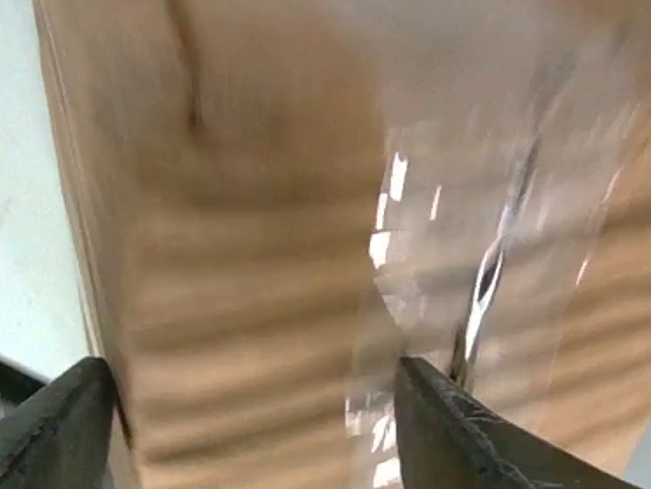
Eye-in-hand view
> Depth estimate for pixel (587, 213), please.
Along the camera's viewing axis, pixel (587, 213) is 13.0 cm out.
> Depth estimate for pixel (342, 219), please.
Along the camera's viewing axis, pixel (342, 219) is 10.7 cm out.
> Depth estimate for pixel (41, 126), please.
Along the camera's viewing axis, pixel (41, 126) is 30.1 cm out.
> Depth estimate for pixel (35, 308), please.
Along the camera's viewing axis, pixel (35, 308) is 34.9 cm out.
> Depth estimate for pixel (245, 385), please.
Along the camera's viewing axis, pixel (245, 385) is 11.5 cm out.
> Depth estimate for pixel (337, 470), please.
Along the camera's viewing axis, pixel (337, 470) is 13.6 cm out.
